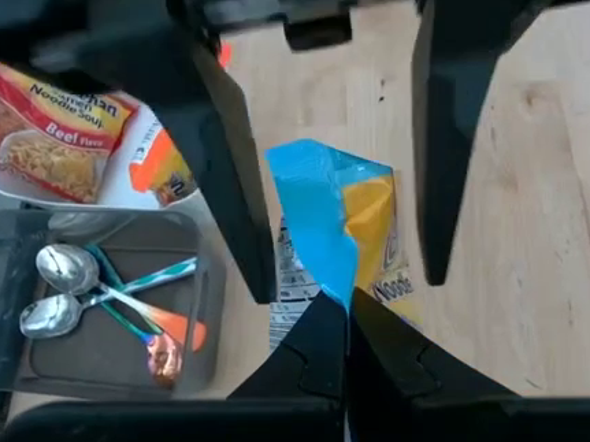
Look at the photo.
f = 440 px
[request] Ranking the spot at 493,385 and the spot at 312,226 by distance from the camera, which comes out farther?
[reply] spot at 312,226
[request] How big is the depth gap between the spot at 362,82 and the spot at 481,84? Give it in inches. Leave out the unit.
[reply] 12.7
[request] closest to cam between the spot at 420,108 and the spot at 303,33?
[reply] spot at 420,108
[request] In this image, is the spot at 394,36 over 10 in away from the camera? (Y/N)
[reply] Y
[request] From the spot at 394,36, how far is the spot at 481,84? Give it in inches. Leave out the unit.
[reply] 14.6
[request] need distance the spot at 303,33 to the spot at 312,226
Give it in inches. Leave out the unit.
[reply] 2.6
